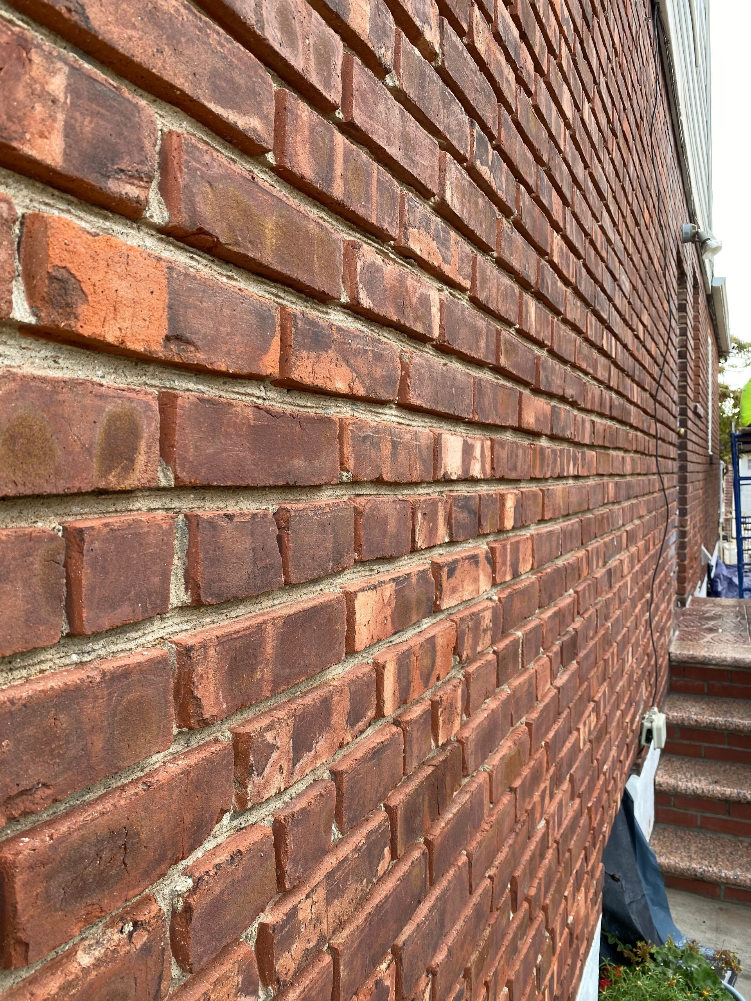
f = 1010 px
Of the point at (232, 555) and the point at (116, 14), which sits deeper in the scene? Use a full sentence.

Of the pair the point at (232, 555) and the point at (116, 14), the one farther out is the point at (232, 555).

Is the point at (278, 352) set back farther from the camera than the point at (106, 658)? Return a boolean.

true

What's the depth of the dark brown brick at (236, 214) in this frame? Use a full sentence.

Seen from the camera, the dark brown brick at (236, 214) lies at a depth of 27.2 inches.

